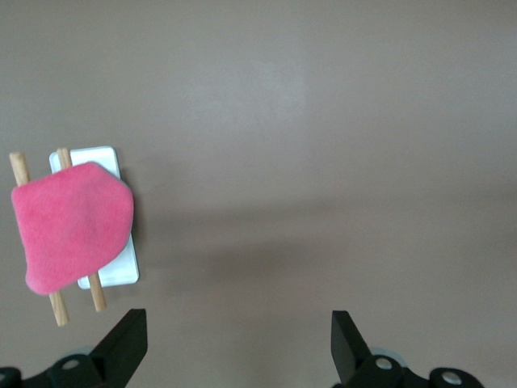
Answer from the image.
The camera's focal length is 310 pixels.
(1) What's the straight-line gap from fingertip to the towel at (73, 227) (centimetres)? Number only.
Solution: 36.5
